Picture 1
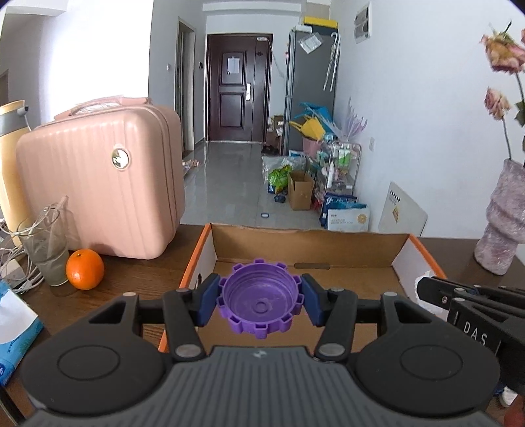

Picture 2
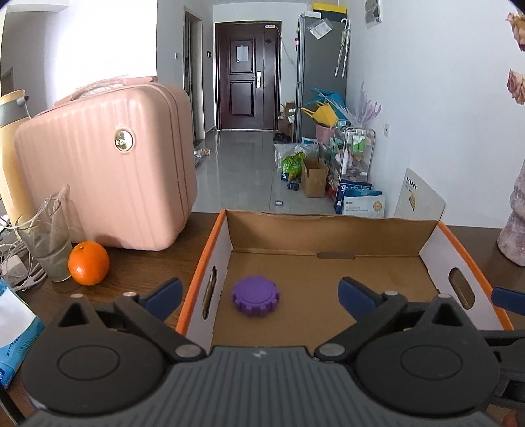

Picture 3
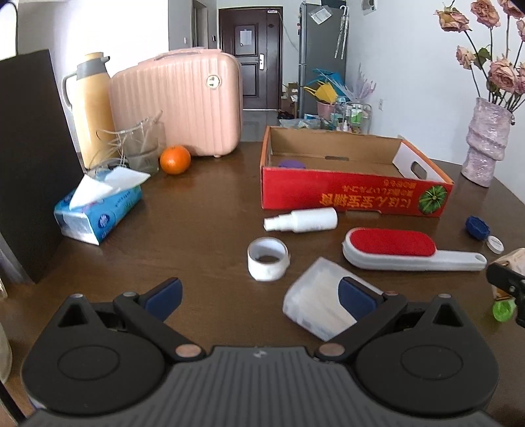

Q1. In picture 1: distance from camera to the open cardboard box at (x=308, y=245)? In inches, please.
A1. The open cardboard box at (x=308, y=245) sits about 14.3 in away.

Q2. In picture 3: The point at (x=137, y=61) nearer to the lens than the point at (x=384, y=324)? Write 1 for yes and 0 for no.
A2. 0

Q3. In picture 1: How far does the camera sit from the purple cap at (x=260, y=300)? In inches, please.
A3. It's about 5.6 in away.

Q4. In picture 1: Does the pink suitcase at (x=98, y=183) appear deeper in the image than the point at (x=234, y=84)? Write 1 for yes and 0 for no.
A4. 0

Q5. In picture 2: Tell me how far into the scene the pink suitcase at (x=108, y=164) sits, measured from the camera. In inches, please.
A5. The camera is 10.0 in from the pink suitcase at (x=108, y=164).

